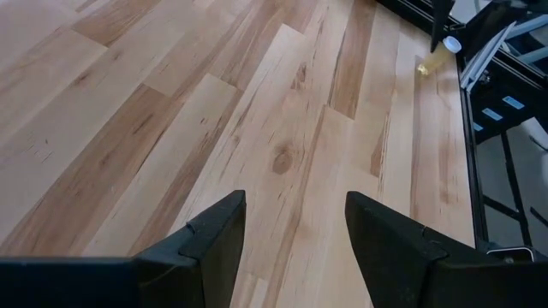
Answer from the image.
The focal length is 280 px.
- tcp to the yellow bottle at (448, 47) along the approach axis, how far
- 33.7 cm.
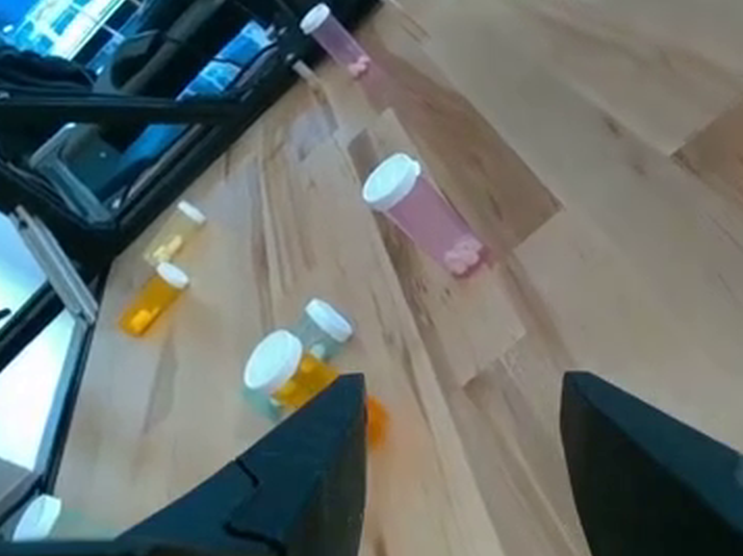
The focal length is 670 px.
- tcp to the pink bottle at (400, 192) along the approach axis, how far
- 18.5 cm.
